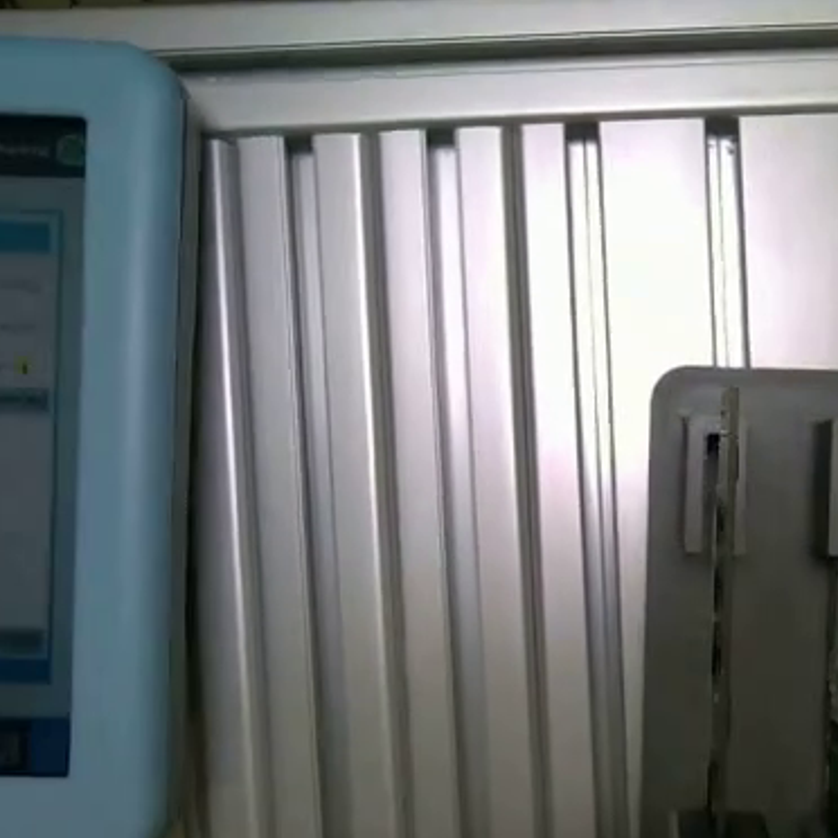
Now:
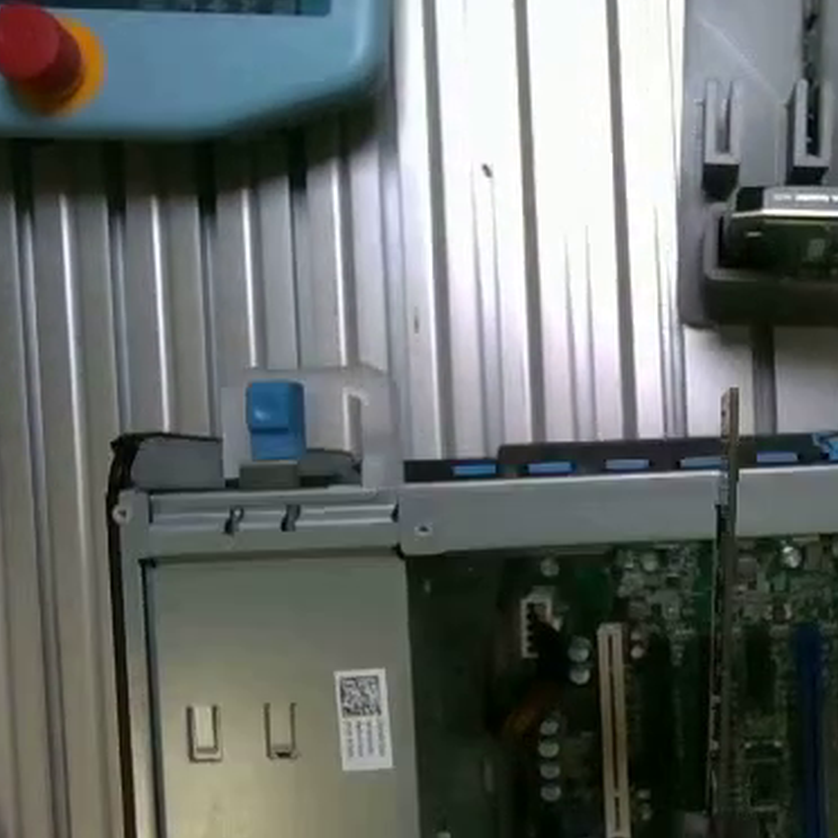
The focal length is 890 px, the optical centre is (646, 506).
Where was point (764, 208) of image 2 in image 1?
out of view
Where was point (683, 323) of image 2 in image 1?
out of view
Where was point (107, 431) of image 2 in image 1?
out of view
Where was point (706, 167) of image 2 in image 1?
out of view
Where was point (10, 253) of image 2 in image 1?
out of view
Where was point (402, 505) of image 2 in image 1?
out of view
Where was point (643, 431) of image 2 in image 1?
out of view
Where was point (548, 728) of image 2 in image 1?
out of view
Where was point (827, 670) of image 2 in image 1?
out of view
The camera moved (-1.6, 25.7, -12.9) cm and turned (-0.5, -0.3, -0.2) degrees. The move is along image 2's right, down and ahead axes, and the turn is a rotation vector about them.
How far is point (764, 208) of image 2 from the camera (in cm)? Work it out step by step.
Same point in image 1: out of view, so can't triangulate
Depth ≈ 30.7 cm
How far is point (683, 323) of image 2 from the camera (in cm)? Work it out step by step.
Same point in image 1: out of view, so can't triangulate
Depth ≈ 38.5 cm
